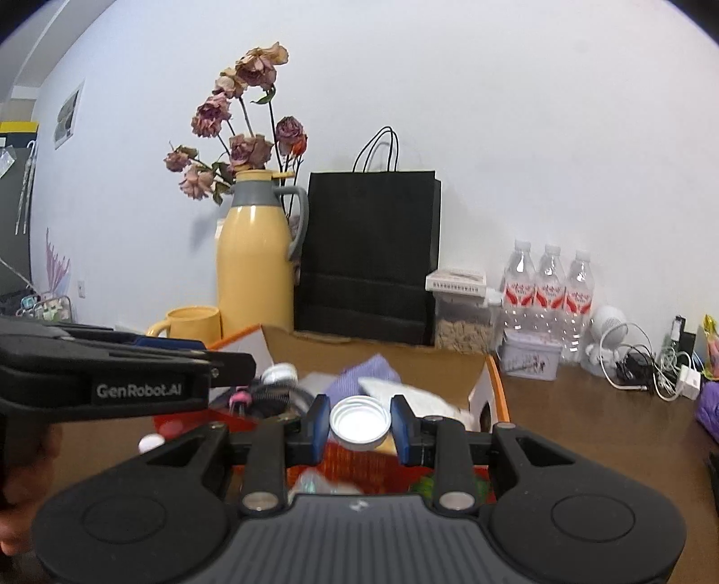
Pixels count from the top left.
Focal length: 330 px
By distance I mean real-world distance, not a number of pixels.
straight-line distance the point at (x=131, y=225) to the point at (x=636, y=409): 149 cm.
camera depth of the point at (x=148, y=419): 33 cm.
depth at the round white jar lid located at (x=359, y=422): 12 cm.
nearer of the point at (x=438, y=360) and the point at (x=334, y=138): The point at (x=438, y=360).
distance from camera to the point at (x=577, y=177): 52 cm.
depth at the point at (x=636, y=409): 39 cm.
